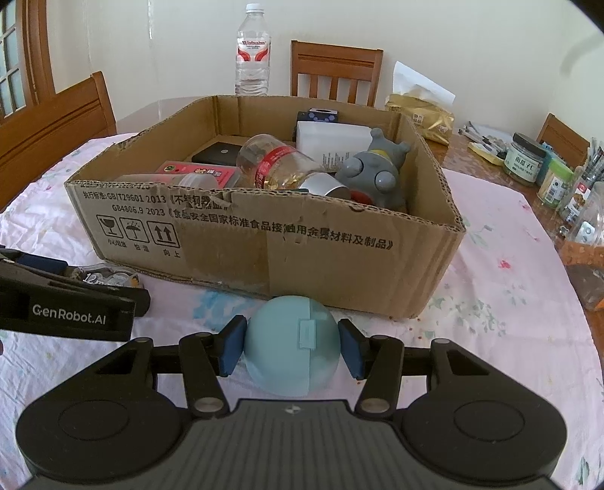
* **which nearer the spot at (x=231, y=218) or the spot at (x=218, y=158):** The spot at (x=231, y=218).
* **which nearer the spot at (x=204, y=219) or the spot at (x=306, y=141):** The spot at (x=204, y=219).
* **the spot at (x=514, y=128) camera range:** 949 mm.
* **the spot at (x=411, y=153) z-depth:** 233 mm.
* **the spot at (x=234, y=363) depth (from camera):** 106 mm.
